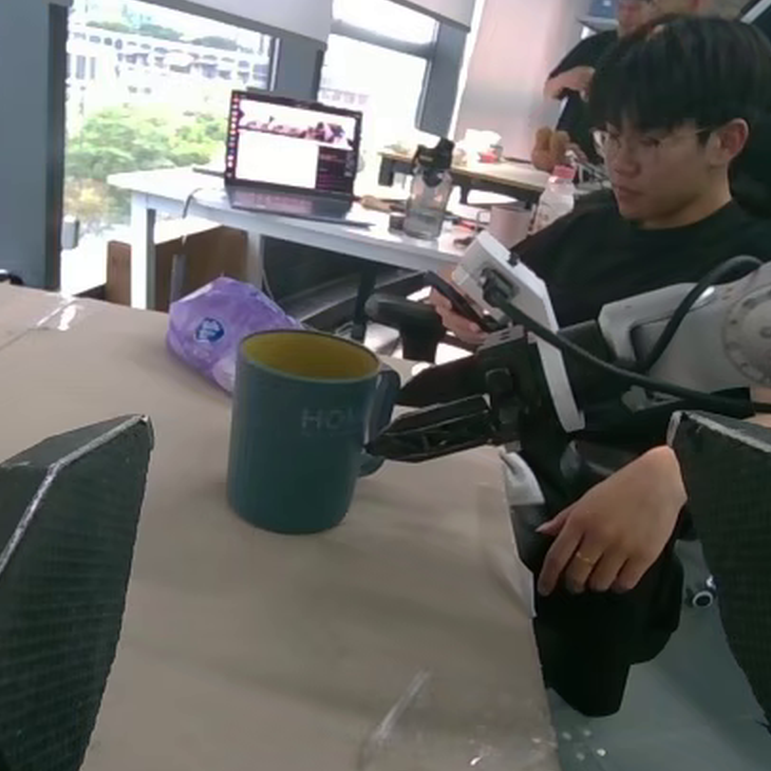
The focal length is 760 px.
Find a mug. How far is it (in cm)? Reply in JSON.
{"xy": [314, 392], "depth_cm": 36.3}
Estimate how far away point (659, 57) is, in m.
0.85
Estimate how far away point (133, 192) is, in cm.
146.3
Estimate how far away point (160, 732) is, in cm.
27.1
